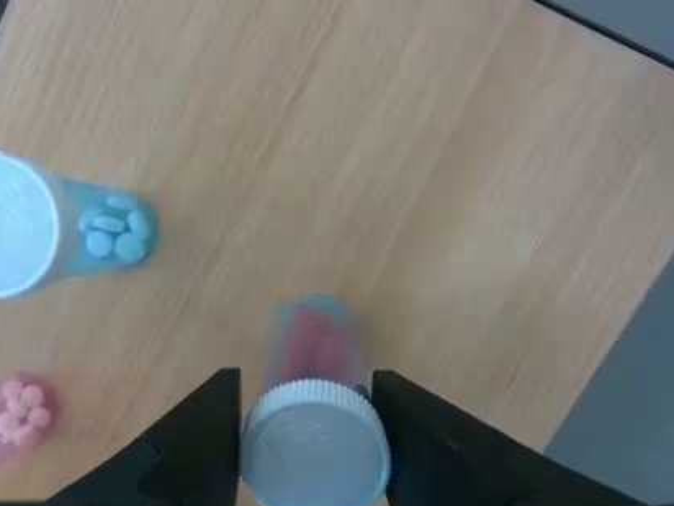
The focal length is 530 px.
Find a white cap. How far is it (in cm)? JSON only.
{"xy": [314, 449], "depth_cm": 8.8}
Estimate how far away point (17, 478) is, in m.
0.171
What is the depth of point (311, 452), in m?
0.088
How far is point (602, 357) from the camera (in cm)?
14.4
